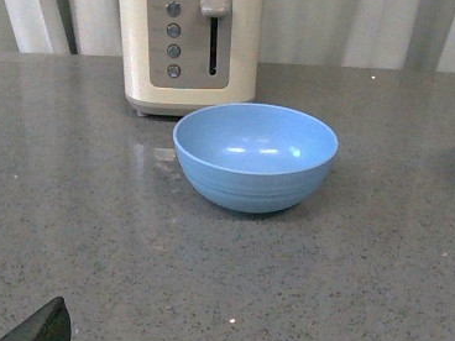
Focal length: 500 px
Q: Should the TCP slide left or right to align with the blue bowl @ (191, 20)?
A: left
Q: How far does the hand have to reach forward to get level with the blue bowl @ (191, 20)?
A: around 44.7 cm
